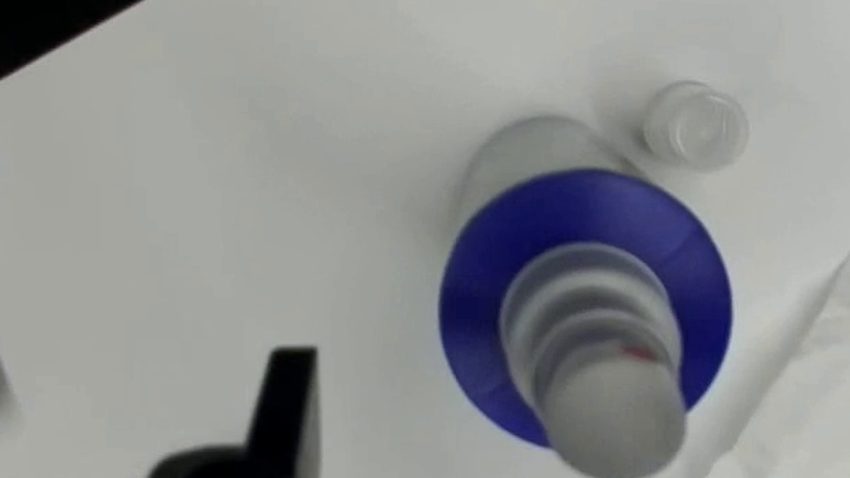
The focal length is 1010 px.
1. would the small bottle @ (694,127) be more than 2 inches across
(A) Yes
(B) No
B
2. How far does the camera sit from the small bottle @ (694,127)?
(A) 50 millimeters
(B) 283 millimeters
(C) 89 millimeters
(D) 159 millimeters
B
